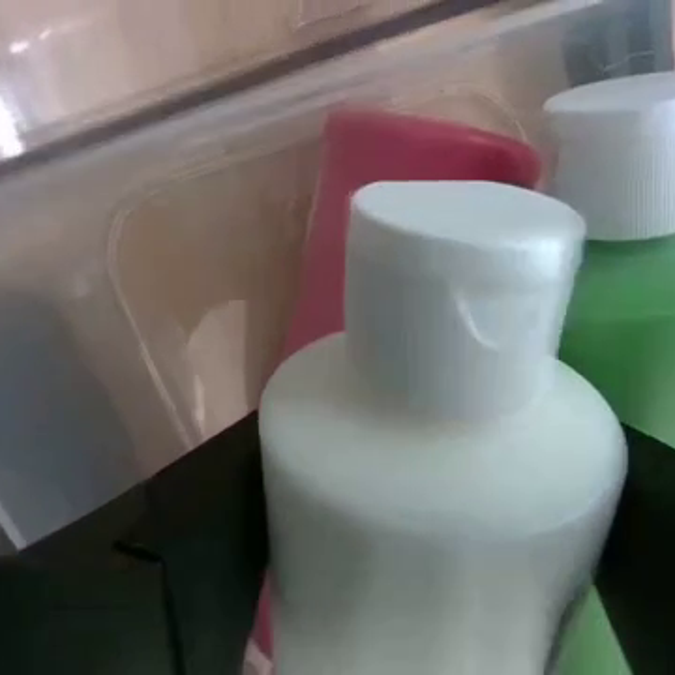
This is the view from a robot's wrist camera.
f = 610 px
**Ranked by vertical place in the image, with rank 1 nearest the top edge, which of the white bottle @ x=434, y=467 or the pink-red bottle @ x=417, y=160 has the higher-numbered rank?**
The white bottle.

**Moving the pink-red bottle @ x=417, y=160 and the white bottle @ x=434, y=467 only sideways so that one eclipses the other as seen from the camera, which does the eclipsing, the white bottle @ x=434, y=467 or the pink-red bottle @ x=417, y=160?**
The white bottle.

